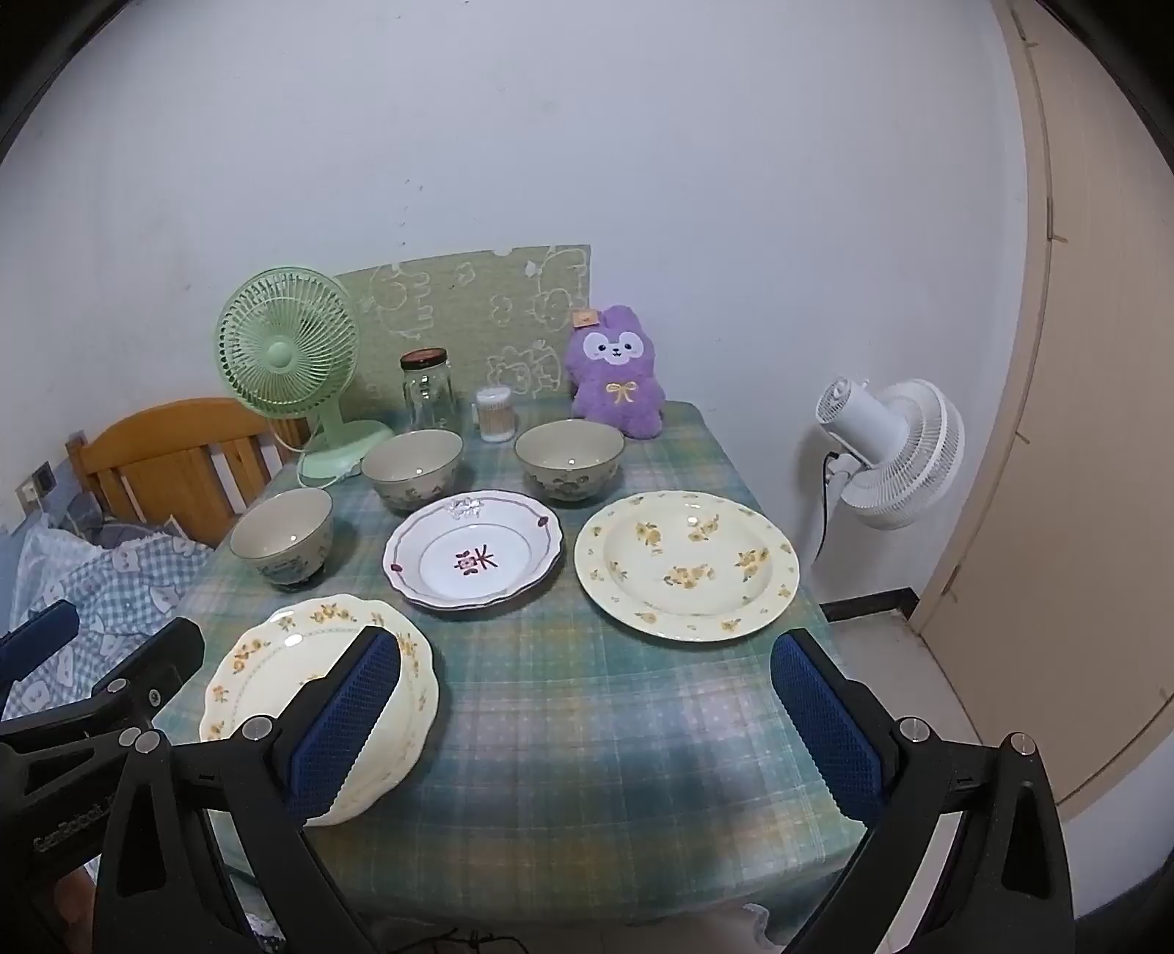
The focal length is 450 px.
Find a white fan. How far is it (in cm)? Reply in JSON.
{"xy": [902, 435], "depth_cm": 62.3}
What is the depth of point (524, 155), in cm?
54.2
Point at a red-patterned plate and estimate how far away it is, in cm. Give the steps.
Position in the image: (470, 551)
Edges: (386, 574), (559, 526)
Size in the image = sqrt((559 - 386)**2 + (574 - 526)**2) = 180 px
Actual size ~ 17.3 cm
Depth = focal length * actual size / size in the image = 450 * 17.3 / 180 = 43.2 cm
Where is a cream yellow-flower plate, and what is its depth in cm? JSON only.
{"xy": [695, 568], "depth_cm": 42.3}
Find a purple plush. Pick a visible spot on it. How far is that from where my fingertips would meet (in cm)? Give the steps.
Where the fingertips would meet: at (587, 627), depth ~ 12.9 cm
Purple plush: at (609, 356), depth ~ 63.9 cm
Forward = object depth - fingertip depth = 63.9 - 12.9 = 51.0 cm
Right of the fingertips ~ 3.6 cm
Down from the fingertips ~ -25.1 cm
Distance = sqrt(forward**2 + right**2 + down**2) = sqrt(51.0**2 + 3.6**2 + (-25.1)**2) = 57.0 cm
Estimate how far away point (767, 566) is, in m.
0.389
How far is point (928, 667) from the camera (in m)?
1.017
